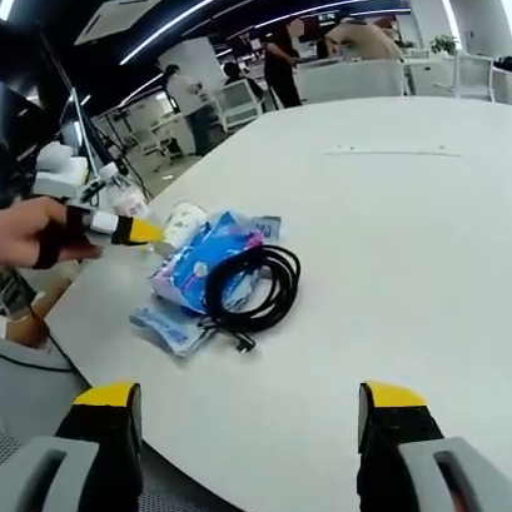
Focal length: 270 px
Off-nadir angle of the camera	53°
